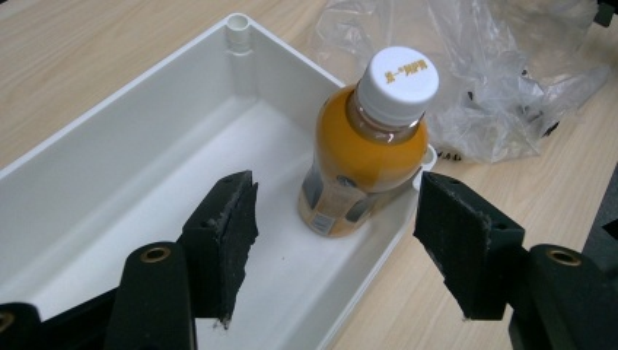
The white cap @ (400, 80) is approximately 28 mm in width.
